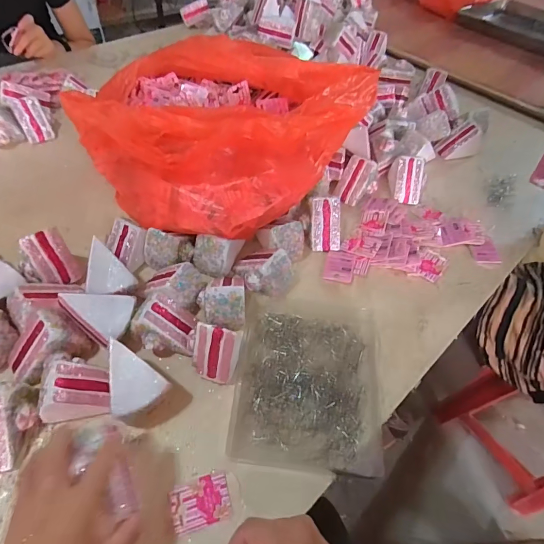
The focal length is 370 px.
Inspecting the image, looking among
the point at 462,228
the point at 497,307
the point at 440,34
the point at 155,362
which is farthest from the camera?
the point at 440,34

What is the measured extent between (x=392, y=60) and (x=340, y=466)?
1096 millimetres

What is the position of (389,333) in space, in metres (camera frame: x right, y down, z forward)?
(0.176, 0.093, 0.550)

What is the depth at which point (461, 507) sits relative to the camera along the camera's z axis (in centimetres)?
123.7

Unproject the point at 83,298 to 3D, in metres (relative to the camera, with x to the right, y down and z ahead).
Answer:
(-0.241, 0.034, 0.468)

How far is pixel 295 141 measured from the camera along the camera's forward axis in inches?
21.01

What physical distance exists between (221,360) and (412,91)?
39.85 inches

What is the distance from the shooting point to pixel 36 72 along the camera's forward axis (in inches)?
38.53

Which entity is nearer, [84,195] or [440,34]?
[84,195]

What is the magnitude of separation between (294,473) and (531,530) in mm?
1258

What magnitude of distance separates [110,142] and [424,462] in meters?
1.411

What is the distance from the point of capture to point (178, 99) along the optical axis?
622 millimetres

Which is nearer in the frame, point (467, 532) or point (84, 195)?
point (84, 195)

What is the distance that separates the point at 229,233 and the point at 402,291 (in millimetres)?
296

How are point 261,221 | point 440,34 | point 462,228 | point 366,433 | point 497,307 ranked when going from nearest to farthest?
point 366,433, point 261,221, point 462,228, point 497,307, point 440,34

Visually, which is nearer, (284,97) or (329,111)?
(329,111)

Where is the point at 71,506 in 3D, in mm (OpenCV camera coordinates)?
(-163, 190, 297)

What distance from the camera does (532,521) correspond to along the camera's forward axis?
3.860ft

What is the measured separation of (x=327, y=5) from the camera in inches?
49.22

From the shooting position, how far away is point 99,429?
0.353 meters

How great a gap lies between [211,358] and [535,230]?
0.696 m

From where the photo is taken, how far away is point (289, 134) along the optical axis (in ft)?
1.691

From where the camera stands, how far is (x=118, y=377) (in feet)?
1.332
